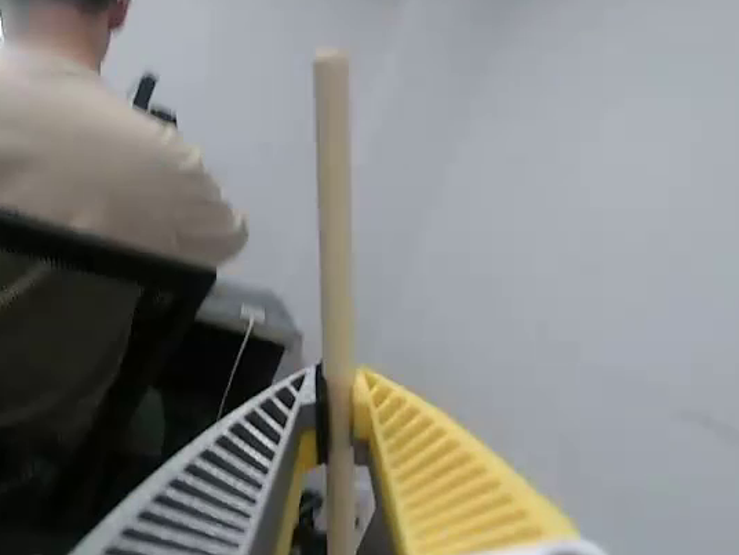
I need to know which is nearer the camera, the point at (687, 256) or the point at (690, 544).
point at (690, 544)
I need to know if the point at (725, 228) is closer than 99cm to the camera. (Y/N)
Y
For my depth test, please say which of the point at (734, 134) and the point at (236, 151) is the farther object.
point at (236, 151)
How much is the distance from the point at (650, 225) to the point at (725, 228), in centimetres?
9.4
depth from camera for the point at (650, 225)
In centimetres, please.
72.8
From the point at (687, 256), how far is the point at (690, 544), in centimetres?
28.6
